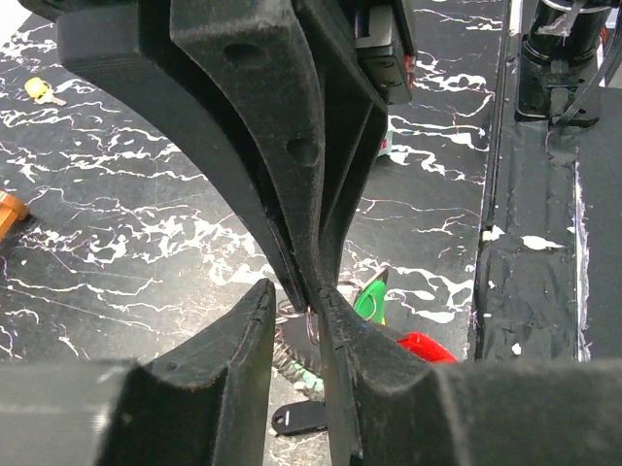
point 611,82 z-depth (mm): 406
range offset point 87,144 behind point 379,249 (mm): 125
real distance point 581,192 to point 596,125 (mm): 79
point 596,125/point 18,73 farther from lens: point 18,73
